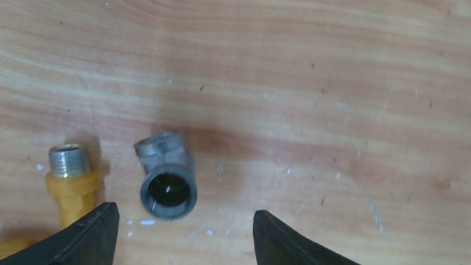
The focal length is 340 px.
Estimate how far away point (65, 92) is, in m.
0.185
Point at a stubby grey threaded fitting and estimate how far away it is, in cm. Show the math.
Pixel: (69, 162)
Endpoints: (50, 163), (88, 158)
Apparent span = sqrt((88 - 50)**2 + (163 - 158)**2) = 38 px
Actual span ~ 1.9 cm
Depth = focal length * actual span / apparent span = 340 * 1.9 / 38 = 17.0 cm
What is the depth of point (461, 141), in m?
0.193
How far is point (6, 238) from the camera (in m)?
0.209
